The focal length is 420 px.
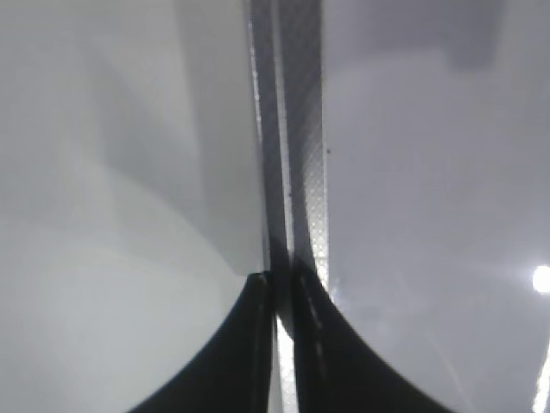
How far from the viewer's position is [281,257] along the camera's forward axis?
131 millimetres

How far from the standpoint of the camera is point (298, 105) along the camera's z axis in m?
0.12

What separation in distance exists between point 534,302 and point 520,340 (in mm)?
18

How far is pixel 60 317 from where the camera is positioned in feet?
0.48

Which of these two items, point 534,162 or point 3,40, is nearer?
point 3,40

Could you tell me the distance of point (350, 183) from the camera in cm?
13.2

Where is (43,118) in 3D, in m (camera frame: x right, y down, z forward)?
(-0.065, -0.024, 0.119)

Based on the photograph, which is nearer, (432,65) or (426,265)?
(432,65)

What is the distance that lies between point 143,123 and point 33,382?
10.7 centimetres

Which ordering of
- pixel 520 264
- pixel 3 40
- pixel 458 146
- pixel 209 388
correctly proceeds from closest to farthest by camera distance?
1. pixel 209 388
2. pixel 3 40
3. pixel 458 146
4. pixel 520 264

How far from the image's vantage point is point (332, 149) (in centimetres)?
12.6

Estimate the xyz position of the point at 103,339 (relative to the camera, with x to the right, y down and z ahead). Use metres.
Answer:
(-0.060, 0.046, 0.152)

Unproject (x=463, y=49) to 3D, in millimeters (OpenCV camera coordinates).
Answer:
(53, -44, 119)

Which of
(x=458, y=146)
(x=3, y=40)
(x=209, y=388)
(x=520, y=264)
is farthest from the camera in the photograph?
(x=520, y=264)

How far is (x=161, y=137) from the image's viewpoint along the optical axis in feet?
0.41

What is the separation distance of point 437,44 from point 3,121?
0.12m

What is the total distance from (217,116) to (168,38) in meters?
0.02

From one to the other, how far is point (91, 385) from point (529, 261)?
0.17 meters

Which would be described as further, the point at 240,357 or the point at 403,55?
the point at 403,55

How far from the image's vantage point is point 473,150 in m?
0.13

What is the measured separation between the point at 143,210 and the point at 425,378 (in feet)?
0.42

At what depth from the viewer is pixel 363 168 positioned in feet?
0.43

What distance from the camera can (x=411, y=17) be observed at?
0.375 ft
